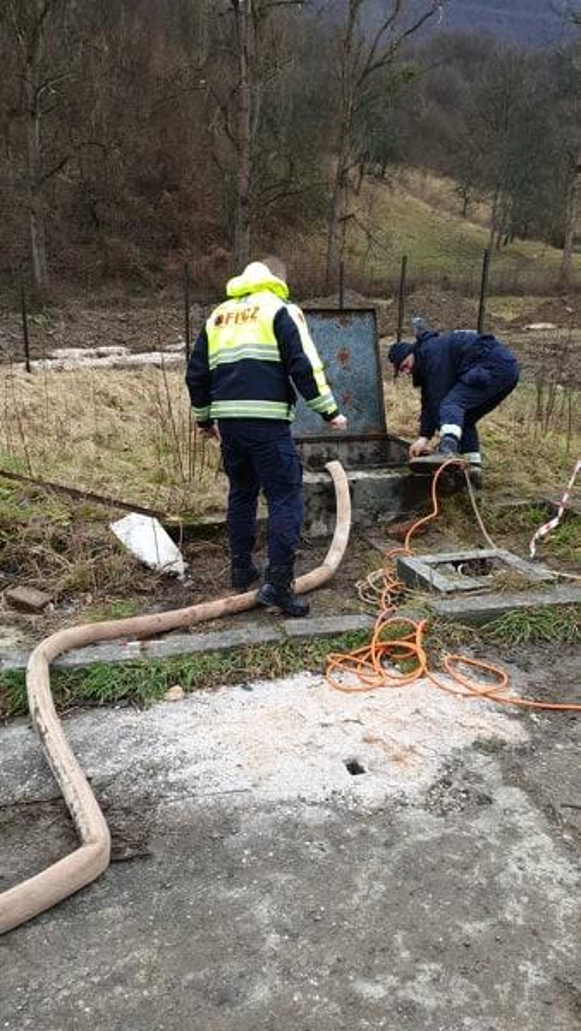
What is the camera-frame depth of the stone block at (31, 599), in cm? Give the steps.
Edge pixels: (4, 594), (50, 603)
True span parallel to the image plane: about 24.7 cm
Span in the image = sqrt((50 - 4)^2 + (603 - 594)^2) = 47 px
Focal length: about 850 px
Depth = focal length * true span / span in the image = 850 * 24.7 / 47 = 446.7 cm
